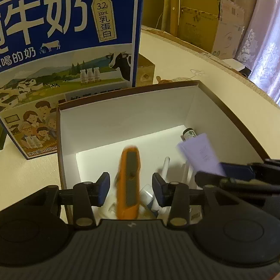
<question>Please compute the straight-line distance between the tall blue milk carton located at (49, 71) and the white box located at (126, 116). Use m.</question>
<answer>My estimate is 0.142 m.</answer>
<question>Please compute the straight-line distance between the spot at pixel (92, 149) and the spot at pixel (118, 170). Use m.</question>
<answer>My estimate is 0.064 m.</answer>
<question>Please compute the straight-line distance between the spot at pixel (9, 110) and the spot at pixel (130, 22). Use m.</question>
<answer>My estimate is 0.204 m.</answer>
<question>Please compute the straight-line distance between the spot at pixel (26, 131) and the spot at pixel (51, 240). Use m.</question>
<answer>My estimate is 0.232 m.</answer>
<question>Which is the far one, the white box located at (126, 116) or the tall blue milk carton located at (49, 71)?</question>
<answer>The white box, it's more distant.</answer>
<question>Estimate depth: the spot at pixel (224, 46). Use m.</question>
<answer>0.744 m or so.</answer>
